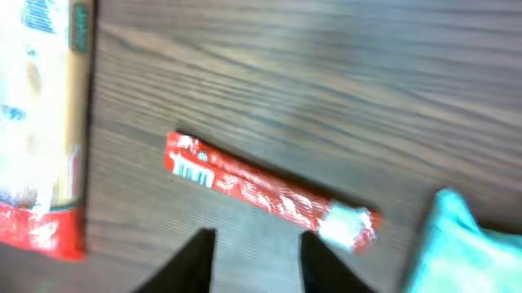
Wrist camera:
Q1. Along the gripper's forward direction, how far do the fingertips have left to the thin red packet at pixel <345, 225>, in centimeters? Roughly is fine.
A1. 7

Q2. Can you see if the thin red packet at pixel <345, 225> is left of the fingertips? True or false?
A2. false

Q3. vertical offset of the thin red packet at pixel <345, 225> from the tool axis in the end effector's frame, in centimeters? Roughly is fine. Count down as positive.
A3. 5

